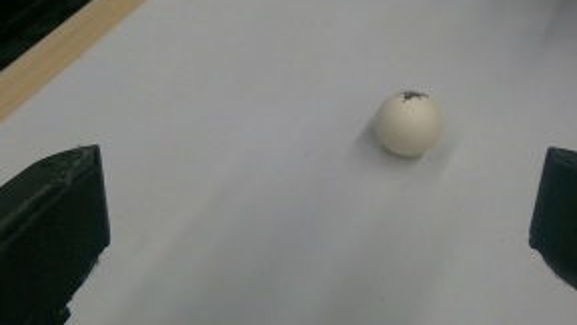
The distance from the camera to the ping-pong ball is 0.254 meters.
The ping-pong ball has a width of 0.039 meters.
